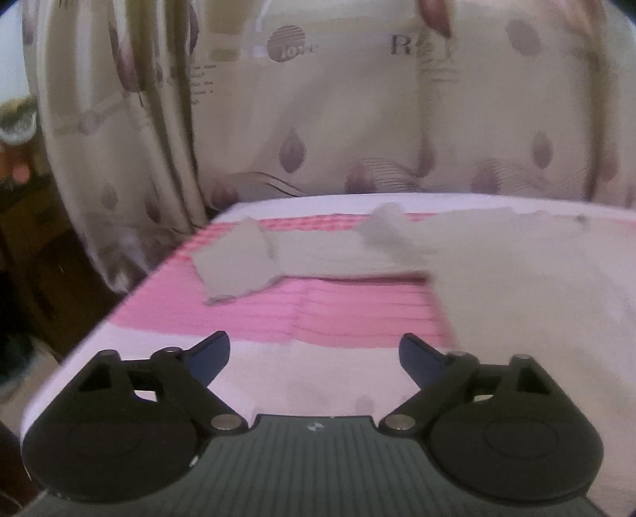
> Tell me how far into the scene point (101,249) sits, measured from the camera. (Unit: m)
That's 0.677m.
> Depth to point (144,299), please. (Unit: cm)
32.5cm from the camera.
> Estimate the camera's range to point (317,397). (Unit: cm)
It's about 18.5cm away.
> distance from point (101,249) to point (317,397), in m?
About 0.778m apart.
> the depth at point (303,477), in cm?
I'd say 4.5cm.
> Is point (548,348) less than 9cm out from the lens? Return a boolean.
False
